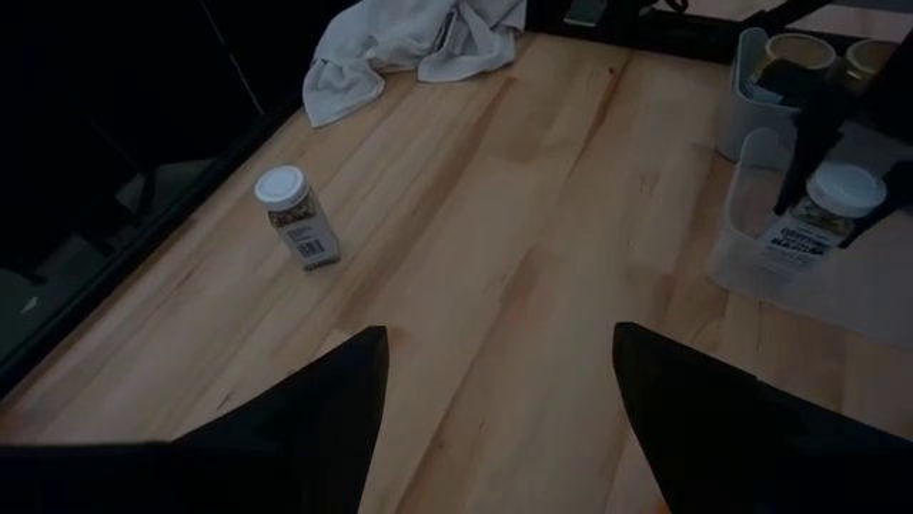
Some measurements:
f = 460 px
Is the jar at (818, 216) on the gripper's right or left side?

Right

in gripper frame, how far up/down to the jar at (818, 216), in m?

Down by 0.028m

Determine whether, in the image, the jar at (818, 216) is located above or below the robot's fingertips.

Above

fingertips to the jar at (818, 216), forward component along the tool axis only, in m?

0.232m

